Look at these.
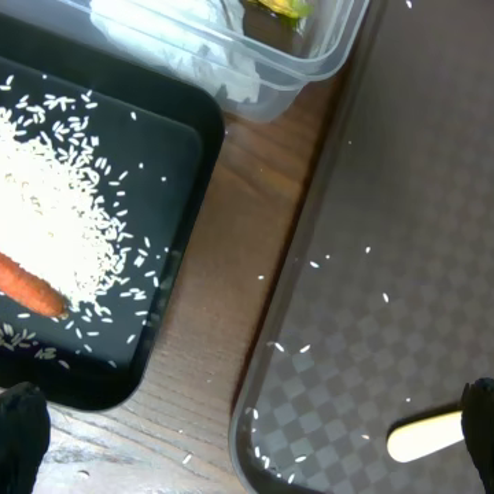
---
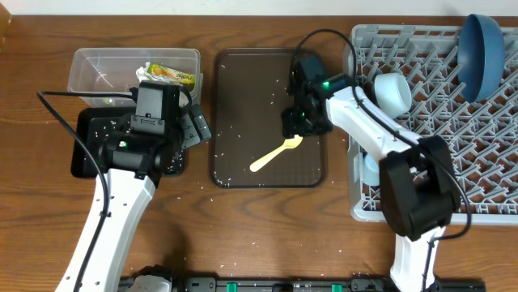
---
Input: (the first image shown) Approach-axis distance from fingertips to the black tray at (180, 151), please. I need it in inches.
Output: approx. 8.4 in
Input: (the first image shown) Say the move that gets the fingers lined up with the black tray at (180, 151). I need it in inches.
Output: left by 1.8 in / up by 0.0 in
